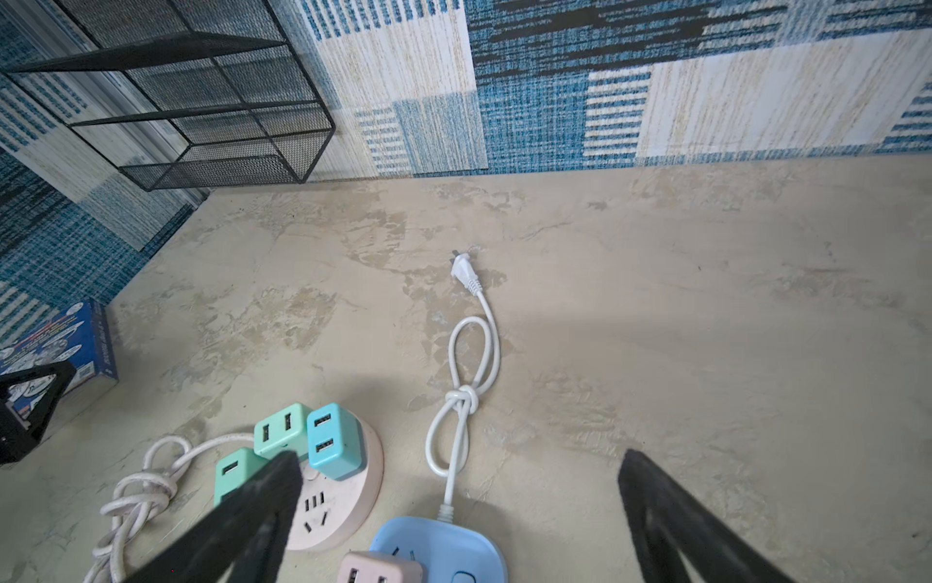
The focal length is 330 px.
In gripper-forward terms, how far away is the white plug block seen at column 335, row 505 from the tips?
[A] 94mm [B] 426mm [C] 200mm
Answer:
A
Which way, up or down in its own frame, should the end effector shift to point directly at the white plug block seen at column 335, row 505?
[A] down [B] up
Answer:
A
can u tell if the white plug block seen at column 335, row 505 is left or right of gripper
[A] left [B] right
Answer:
A
